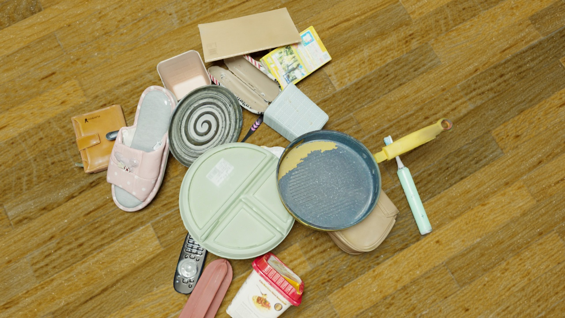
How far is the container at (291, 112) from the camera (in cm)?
86.3
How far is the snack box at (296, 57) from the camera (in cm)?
90.0
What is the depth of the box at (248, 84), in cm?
87.9
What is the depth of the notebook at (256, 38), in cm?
89.8
